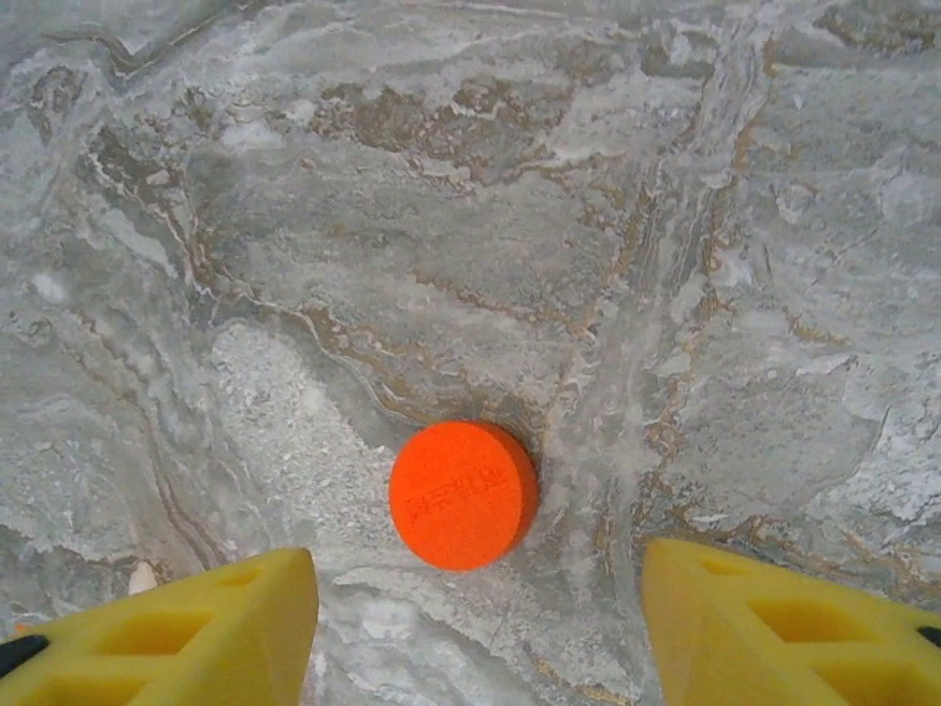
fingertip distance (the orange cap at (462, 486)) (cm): 10.1
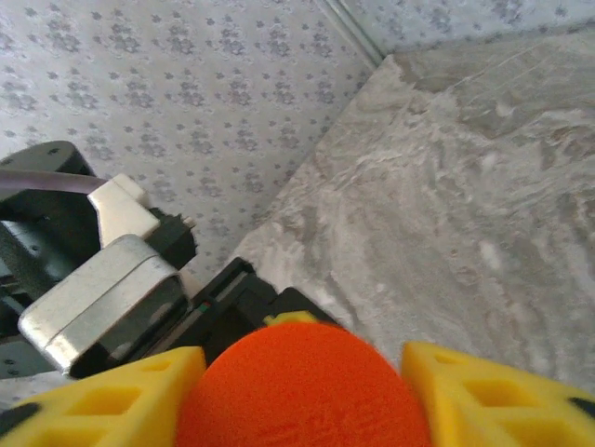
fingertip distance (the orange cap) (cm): 2.3
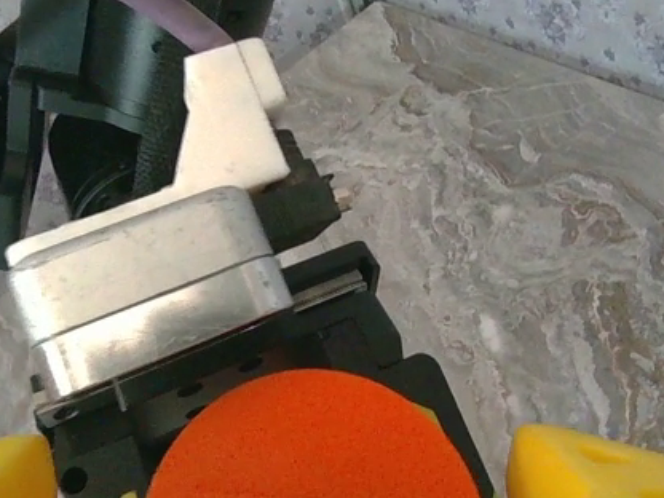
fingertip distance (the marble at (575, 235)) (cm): 44.6
